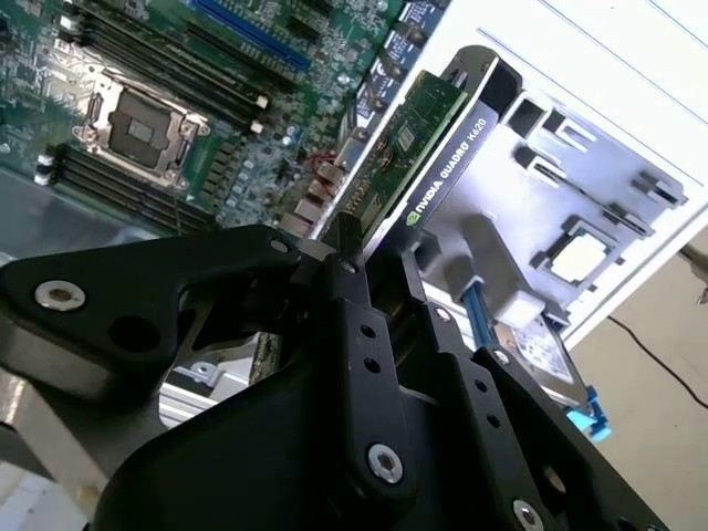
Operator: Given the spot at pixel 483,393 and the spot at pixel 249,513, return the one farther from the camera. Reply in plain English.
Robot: The farther one is the spot at pixel 483,393.
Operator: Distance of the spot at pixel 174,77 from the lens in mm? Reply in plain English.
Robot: Maybe 344 millimeters.
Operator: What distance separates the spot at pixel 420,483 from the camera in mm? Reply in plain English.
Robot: Roughly 70 millimeters from the viewpoint.
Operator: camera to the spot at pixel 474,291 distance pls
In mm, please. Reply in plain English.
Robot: The depth is 415 millimeters.
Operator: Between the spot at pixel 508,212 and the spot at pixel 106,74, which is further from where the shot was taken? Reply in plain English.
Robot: My answer is the spot at pixel 508,212.
